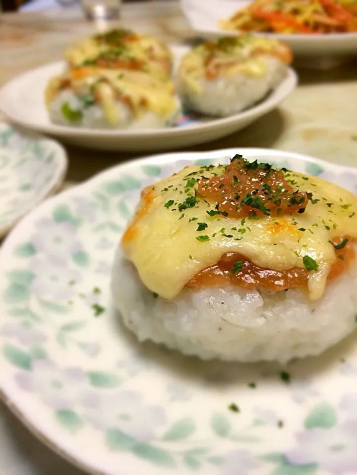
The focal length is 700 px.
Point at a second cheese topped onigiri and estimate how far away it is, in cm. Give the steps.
Position in the image: (231, 73)
Edges: (178, 90), (290, 54)
Size in the image = sqrt((290 - 178)**2 + (90 - 54)**2) = 118 px
Physical size ~ 7.3 cm
Distance = focal length * physical size / size in the image = 700 * 7.3 / 118 = 43.3 cm
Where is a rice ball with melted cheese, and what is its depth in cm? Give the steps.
Position in the image: (112, 99)
Edges: (45, 95), (179, 103)
Size in the image = sqrt((179 - 45)**2 + (103 - 95)**2) = 134 px
Physical size ~ 7.8 cm
Distance = focal length * physical size / size in the image = 700 * 7.8 / 134 = 40.7 cm
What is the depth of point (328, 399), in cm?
26.3
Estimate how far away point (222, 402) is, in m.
0.26
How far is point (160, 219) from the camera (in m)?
0.28
